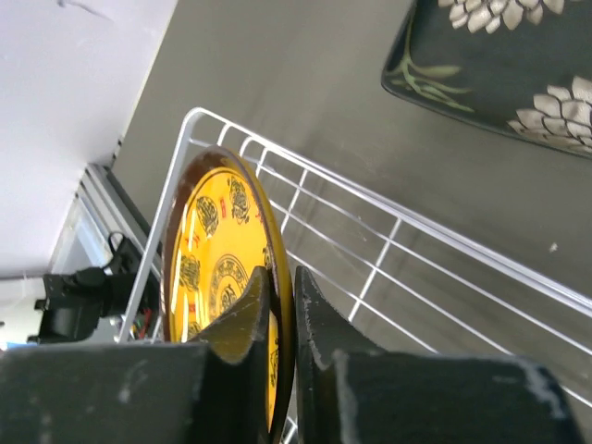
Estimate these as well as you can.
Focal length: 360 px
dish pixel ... (208, 259)
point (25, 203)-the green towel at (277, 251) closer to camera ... Not found
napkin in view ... No
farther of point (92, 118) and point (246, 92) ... Point (92, 118)
